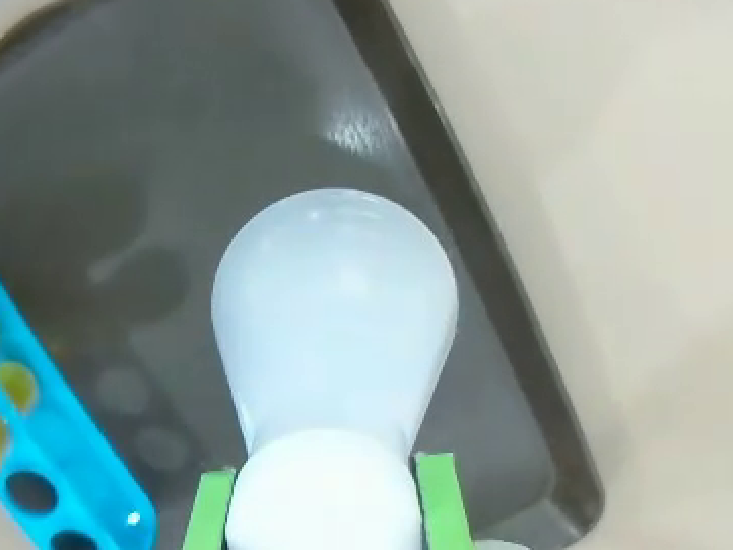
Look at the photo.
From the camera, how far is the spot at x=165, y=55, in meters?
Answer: 0.321
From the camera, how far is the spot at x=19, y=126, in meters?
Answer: 0.321
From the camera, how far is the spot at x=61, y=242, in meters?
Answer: 0.339
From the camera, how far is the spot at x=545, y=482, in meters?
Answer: 0.413
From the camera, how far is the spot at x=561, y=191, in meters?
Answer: 0.366
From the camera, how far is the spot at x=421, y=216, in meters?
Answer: 0.358
